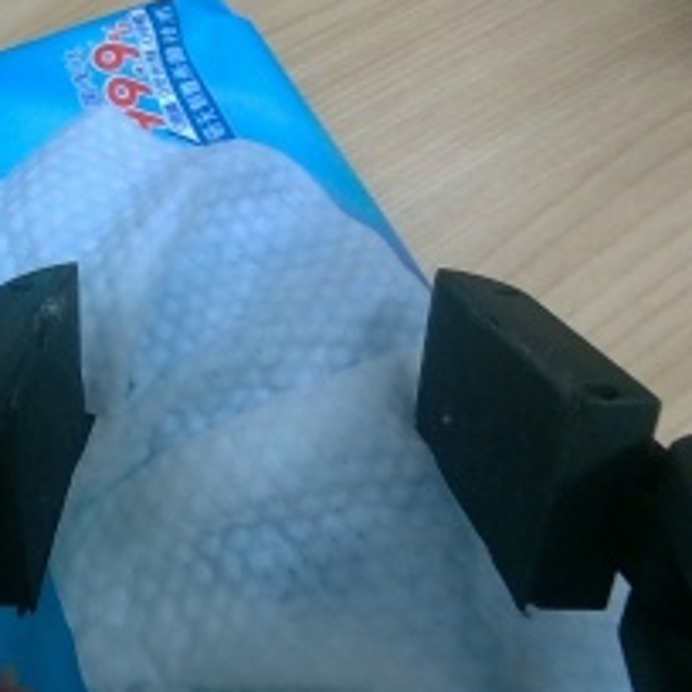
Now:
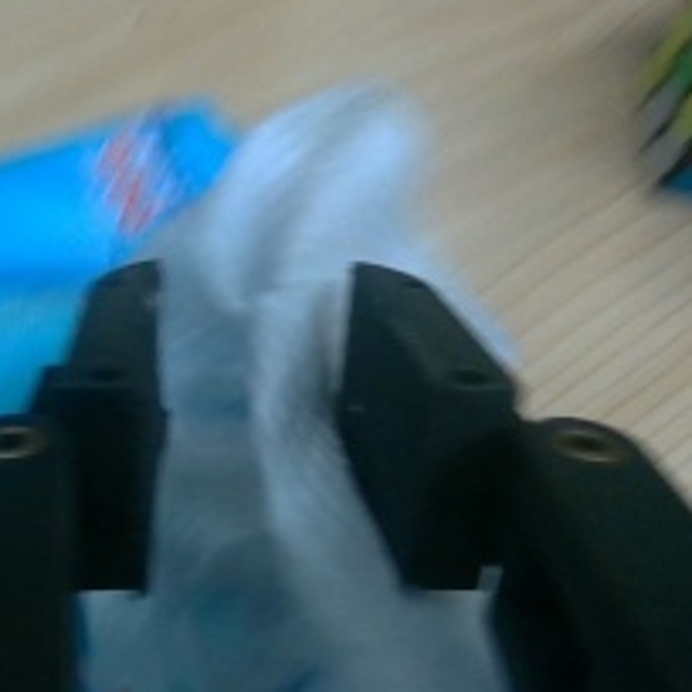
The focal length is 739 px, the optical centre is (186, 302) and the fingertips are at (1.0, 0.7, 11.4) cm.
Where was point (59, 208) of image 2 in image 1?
[40, 114]
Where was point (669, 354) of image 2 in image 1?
out of view
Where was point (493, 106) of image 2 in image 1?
[561, 0]
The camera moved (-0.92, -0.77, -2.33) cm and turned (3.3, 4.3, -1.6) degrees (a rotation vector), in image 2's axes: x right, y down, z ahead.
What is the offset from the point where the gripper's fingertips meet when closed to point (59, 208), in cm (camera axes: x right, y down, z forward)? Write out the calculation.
Same point in image 1: (40, 114)
Lens distortion: small
Corrected for the turn = (40, 114) rotated by (-3.3, -4.3, 1.6) degrees = (-11, 151)
Shift in x = -11 − 59 = -70 px
Pixels from centre = -11 − 186 = -197 px
Depth = (focal length × move right − pixels from centre × move ahead) ÷ shift = (739 × (-0.92) − (-197) × (-2.33)) ÷ (-70) = (-679.88 − 459.01) ÷ (-70) = -1138.89 ÷ (-70) = 16.3 cm
Right of the camera = (x − centre x) × depth ÷ focal length = (59 − 186) × 16.3 ÷ 739 = -2.8 cm
Down from the camera = (y − centre y) × depth ÷ focal length = (208 − 302) × 16.3 ÷ 739 = -2.1 cm
Offset = (right, down, depth) − fingertips = (-2.8, -2.1, 16.3) − (1.0, 0.7, 11.4) = (-3.8, -2.8, 4.9) cm
Would the fingertips close on that exact spot? no
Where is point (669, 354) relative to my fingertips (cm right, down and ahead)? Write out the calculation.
Same point in image 1: out of view, so can't triangulate
Depth by eye ≈ 20.7 cm
Right of the camera ≈ 13.7 cm
Down from the camera ≈ 1.5 cm
Offset = (right, down, depth) − fingertips = (13.7, 1.5, 20.7) − (1.0, 0.7, 11.4) = (12.7, 0.8, 9.3) cm
Would the fingertips close on that exact spot? no
